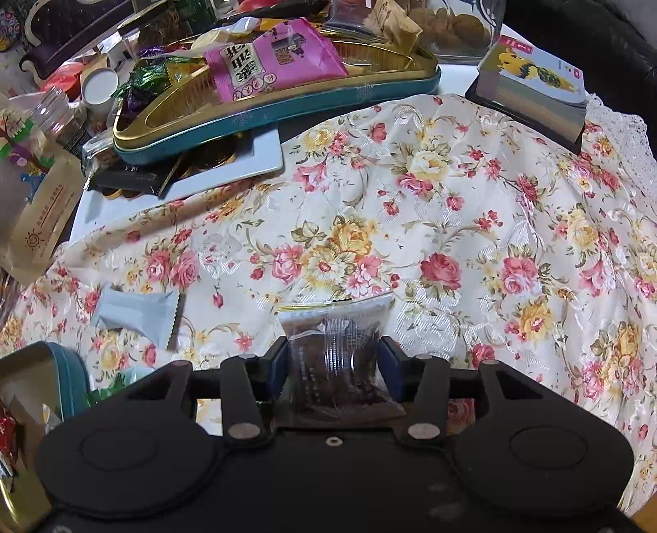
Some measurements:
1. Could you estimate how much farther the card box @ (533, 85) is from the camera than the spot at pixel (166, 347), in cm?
2.7 cm
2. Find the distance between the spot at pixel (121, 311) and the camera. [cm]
16.8 cm
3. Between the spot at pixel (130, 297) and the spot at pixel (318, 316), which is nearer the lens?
The spot at pixel (318, 316)
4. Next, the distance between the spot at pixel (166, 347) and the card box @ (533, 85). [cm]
35.6 cm
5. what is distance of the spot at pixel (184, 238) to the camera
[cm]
20.7 cm
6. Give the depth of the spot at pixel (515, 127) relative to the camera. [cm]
22.1 cm
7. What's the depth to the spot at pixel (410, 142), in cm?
21.5 cm
